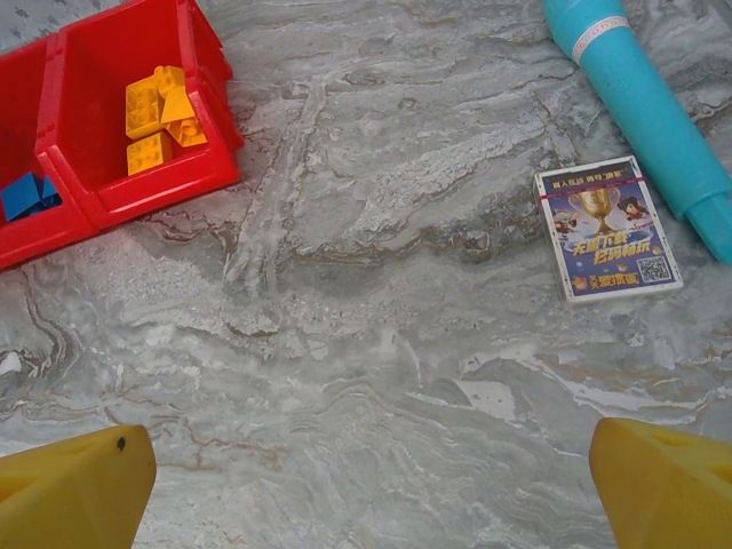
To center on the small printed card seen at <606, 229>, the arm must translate right.
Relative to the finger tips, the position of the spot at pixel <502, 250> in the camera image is higher.
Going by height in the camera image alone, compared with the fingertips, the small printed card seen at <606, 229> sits higher.
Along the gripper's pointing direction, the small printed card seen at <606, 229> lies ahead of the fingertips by 0.176m.
